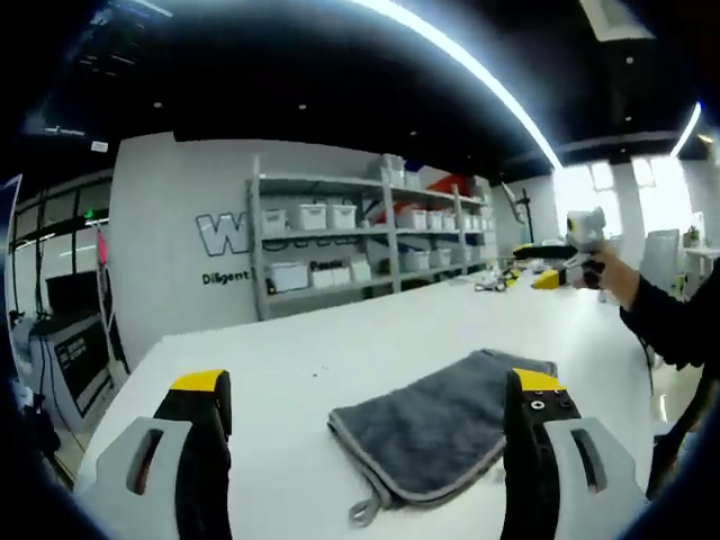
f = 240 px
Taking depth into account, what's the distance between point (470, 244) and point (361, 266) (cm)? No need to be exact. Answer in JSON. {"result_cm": 281}
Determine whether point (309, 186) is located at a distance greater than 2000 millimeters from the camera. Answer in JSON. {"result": true}
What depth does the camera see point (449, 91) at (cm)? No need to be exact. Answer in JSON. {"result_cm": 210}
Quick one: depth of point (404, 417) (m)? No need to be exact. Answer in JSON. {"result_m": 0.26}
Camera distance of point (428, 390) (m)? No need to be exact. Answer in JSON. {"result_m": 0.31}
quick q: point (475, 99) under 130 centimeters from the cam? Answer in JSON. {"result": false}
